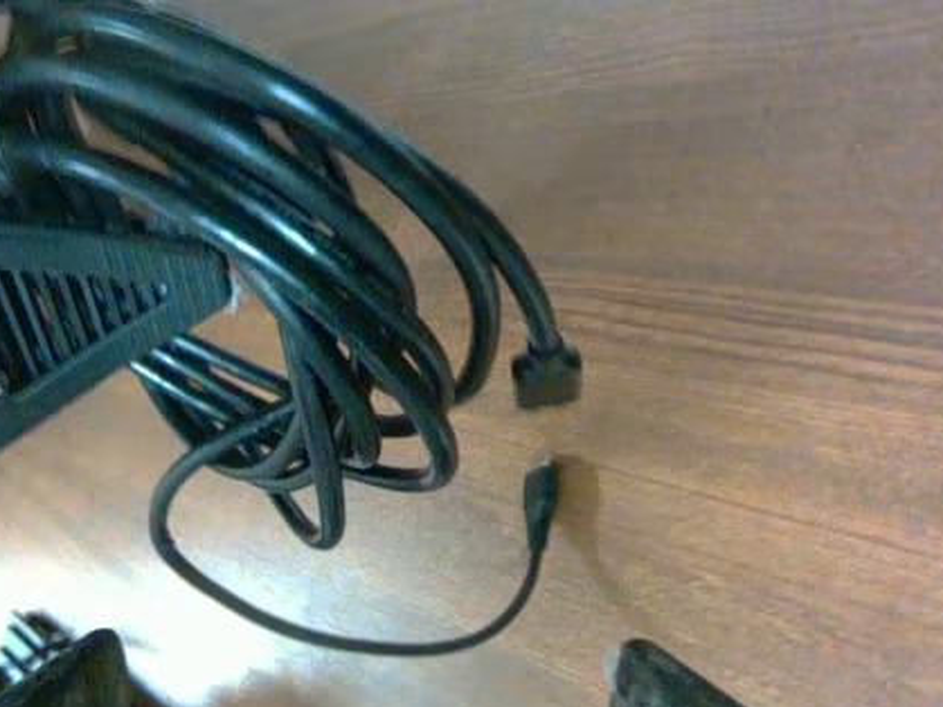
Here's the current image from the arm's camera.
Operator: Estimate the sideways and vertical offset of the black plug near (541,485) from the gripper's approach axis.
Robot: Right by 8.6 centimeters and down by 13.1 centimeters
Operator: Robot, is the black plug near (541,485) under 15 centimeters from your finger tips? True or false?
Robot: False
